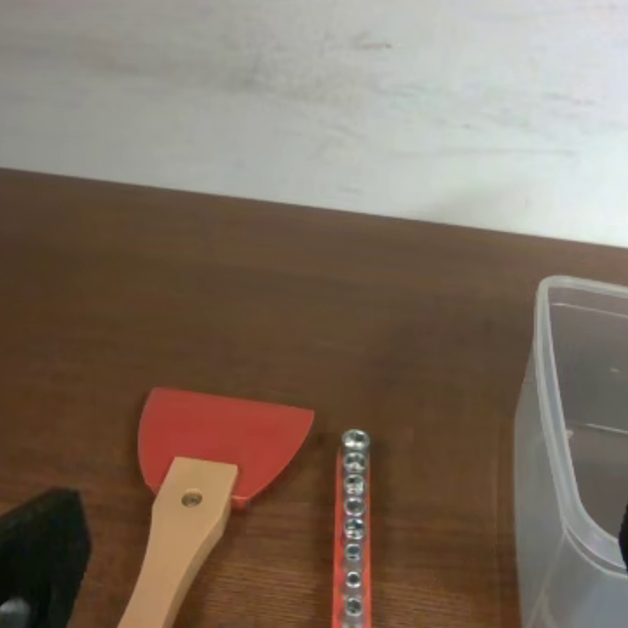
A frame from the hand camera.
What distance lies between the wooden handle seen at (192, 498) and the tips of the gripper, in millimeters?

It measures 205 millimeters.

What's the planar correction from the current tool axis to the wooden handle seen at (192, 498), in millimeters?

Move the gripper 80 millimeters to the left and 129 millimeters down.

